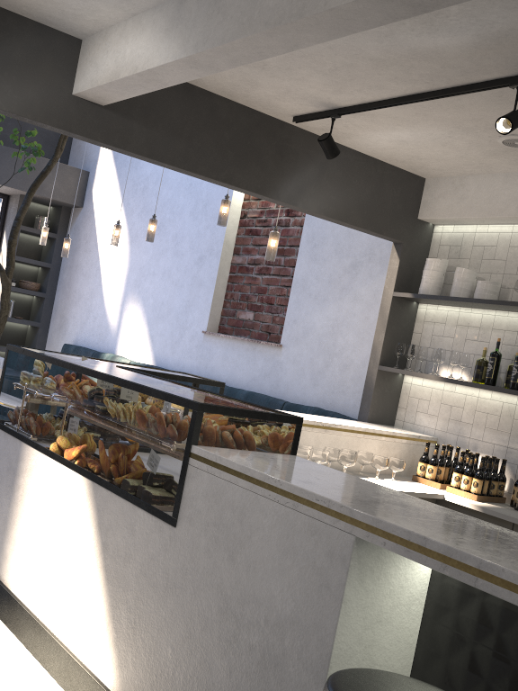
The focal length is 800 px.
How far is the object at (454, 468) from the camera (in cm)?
546.4
